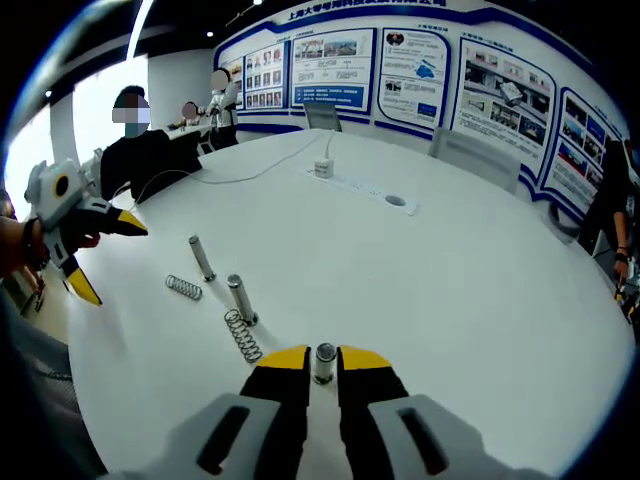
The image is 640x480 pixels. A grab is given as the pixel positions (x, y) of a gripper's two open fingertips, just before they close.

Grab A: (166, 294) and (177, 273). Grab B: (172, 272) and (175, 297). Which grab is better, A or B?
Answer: A

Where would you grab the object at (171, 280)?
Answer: [[163, 297], [183, 271]]

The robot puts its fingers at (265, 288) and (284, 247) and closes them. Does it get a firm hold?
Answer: No

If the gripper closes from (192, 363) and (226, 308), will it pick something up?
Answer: No

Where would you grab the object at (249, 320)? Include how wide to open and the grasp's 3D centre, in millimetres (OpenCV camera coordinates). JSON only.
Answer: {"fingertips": [[220, 322], [264, 285]], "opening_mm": 52, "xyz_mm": [-68, 47, 163]}

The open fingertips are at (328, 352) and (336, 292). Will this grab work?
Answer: No

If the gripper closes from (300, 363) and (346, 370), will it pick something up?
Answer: Yes

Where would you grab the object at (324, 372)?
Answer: [[300, 362], [346, 371]]

